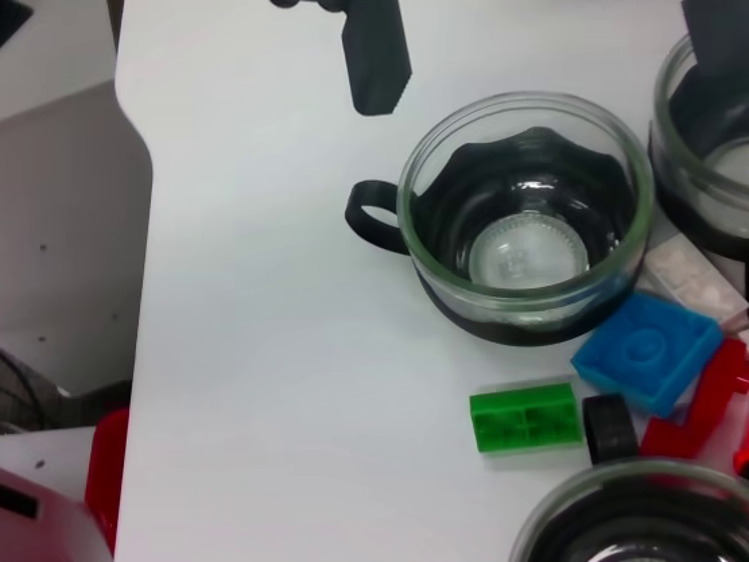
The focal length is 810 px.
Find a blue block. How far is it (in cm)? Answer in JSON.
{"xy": [647, 352], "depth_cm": 25.6}
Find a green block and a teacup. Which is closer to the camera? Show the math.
Green block: pixel (523, 415), depth ≈ 25.5 cm
Teacup: pixel (523, 217), depth ≈ 30.0 cm
Compare the depths: 25.5 < 30.0
Closer: green block
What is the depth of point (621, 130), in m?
0.255
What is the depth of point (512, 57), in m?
0.339
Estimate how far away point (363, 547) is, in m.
0.262
